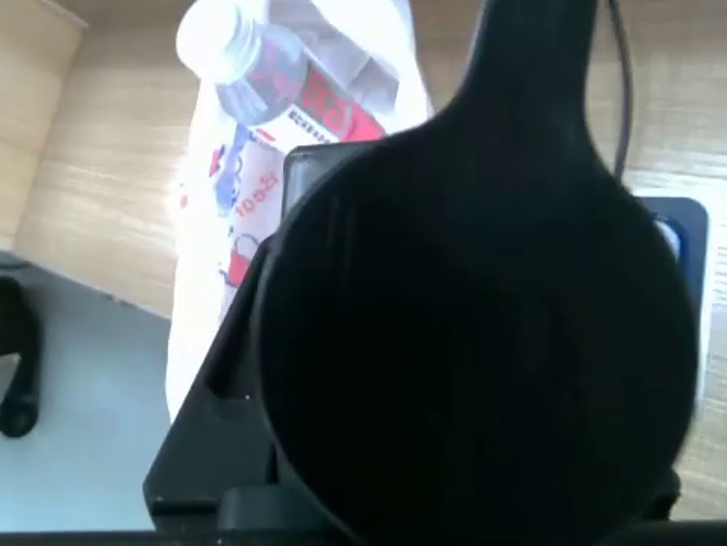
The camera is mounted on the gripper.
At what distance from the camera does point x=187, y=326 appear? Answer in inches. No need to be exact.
11 inches
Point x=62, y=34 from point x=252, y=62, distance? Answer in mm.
591 millimeters
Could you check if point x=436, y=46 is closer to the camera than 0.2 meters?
Nope
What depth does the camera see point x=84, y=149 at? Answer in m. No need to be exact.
0.59 meters
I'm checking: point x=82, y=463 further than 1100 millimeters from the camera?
Yep
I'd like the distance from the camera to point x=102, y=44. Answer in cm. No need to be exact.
61 centimeters
